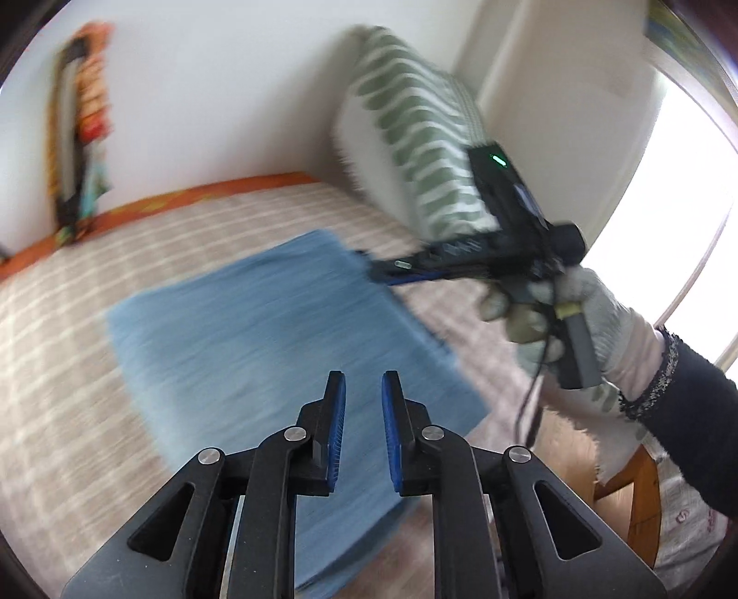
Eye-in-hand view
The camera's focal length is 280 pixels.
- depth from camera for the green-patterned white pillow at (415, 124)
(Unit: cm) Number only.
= 45.3
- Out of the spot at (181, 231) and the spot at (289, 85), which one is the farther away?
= spot at (289, 85)
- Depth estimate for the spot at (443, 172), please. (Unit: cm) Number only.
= 48.3
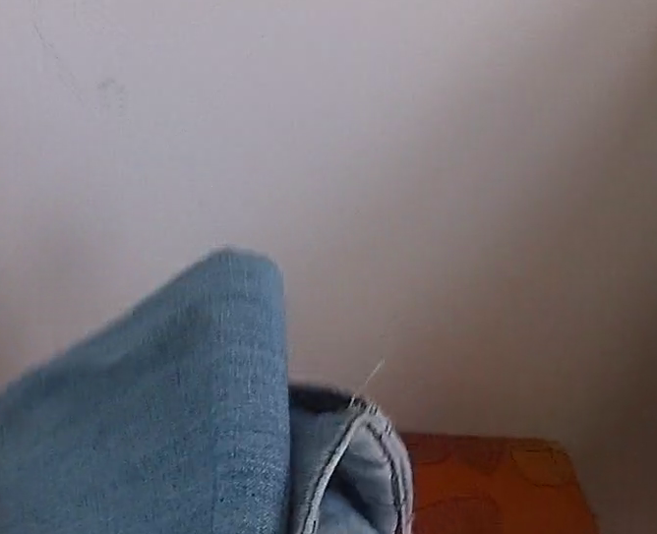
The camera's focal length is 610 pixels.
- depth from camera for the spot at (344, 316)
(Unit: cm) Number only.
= 28.6
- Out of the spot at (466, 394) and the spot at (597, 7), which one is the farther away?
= spot at (466, 394)
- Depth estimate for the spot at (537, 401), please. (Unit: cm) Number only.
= 32.7
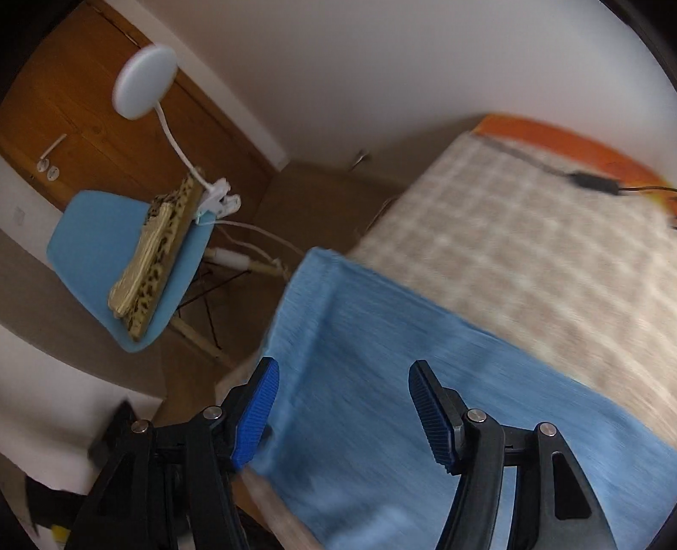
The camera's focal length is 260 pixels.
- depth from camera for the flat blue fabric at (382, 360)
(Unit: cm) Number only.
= 20.9
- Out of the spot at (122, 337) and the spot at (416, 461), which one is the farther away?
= spot at (122, 337)
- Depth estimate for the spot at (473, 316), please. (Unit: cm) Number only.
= 19.6
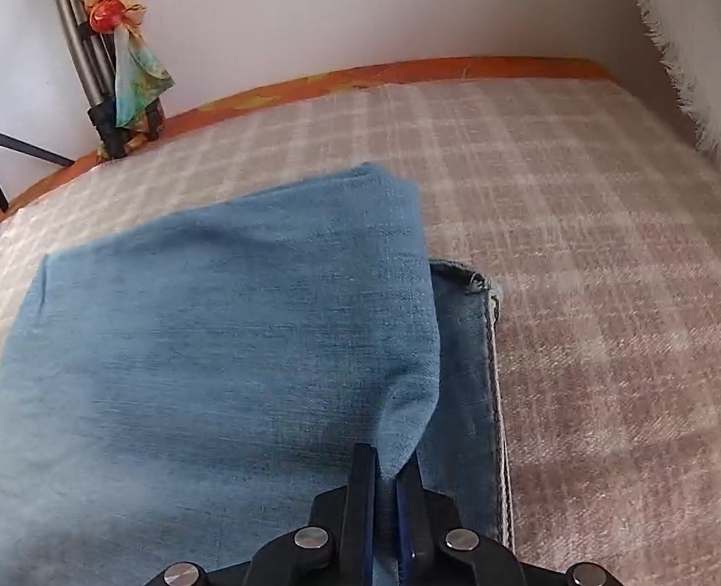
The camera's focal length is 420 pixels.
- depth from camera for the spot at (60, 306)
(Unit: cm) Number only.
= 19.9
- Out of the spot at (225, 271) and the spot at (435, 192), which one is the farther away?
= spot at (435, 192)
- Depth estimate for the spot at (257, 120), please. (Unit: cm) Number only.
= 34.7
